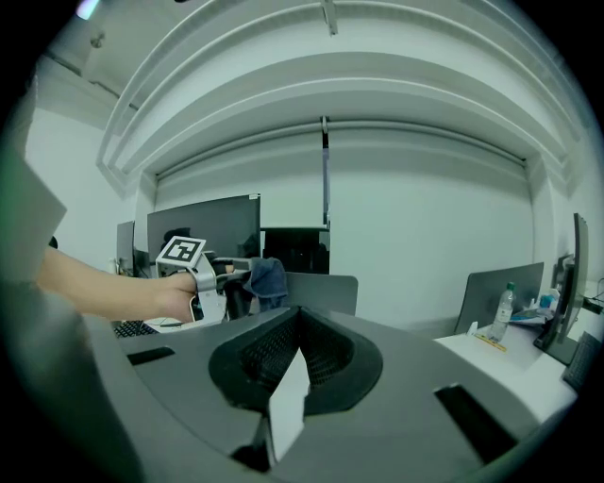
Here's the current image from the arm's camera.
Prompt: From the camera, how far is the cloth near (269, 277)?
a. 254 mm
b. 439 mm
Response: a

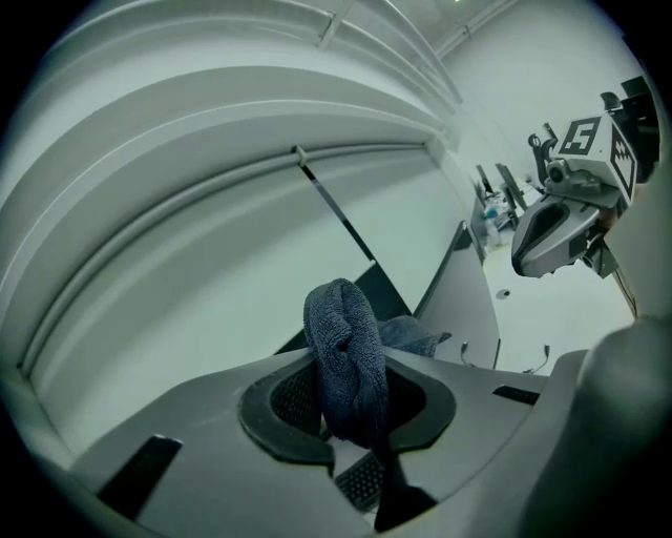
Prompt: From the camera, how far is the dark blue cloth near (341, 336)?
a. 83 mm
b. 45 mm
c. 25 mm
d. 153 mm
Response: a

